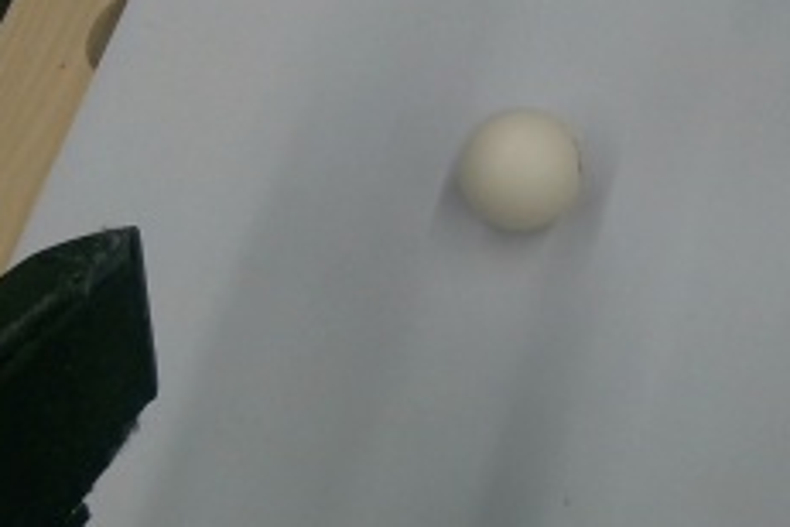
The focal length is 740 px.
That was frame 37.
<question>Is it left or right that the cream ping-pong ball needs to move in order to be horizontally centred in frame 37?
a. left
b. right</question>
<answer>a. left</answer>
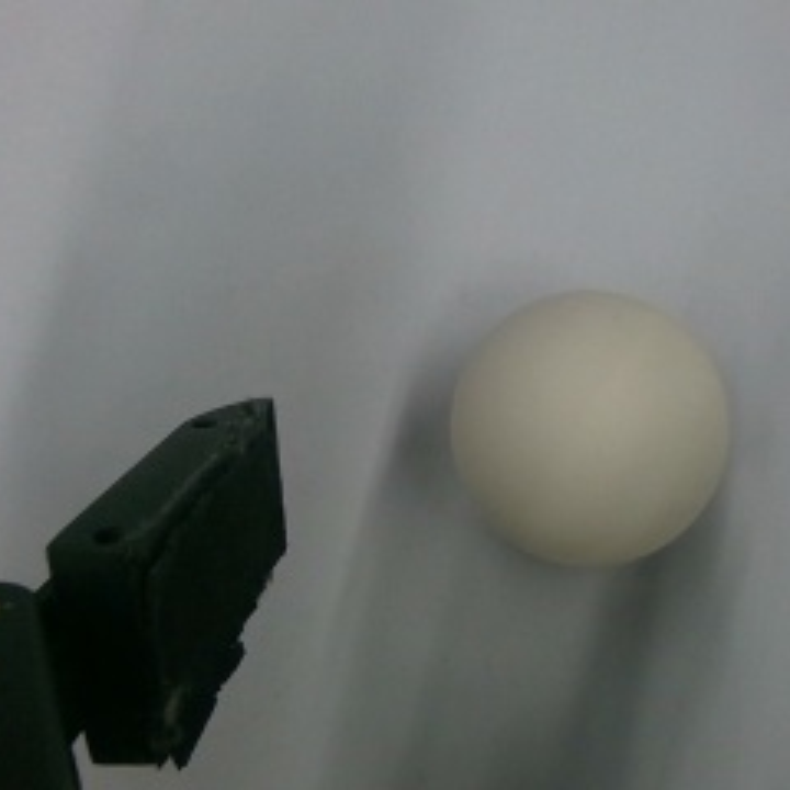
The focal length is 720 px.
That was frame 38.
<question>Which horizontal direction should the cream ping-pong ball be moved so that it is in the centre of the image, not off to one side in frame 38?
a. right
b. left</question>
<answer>b. left</answer>
